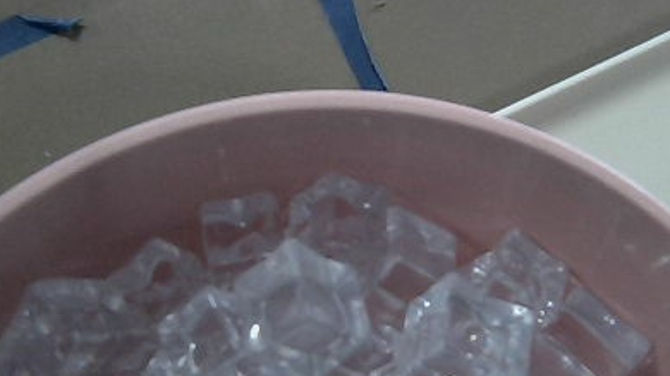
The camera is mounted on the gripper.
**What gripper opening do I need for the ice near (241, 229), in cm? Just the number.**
1.8

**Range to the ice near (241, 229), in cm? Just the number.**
18.8

